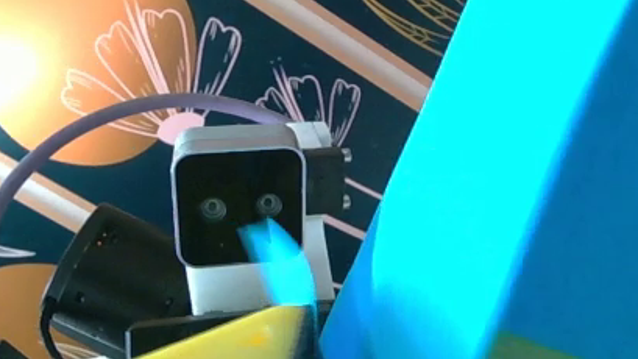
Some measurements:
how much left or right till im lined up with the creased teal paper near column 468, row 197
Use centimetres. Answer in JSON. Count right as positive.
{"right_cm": 1.3}
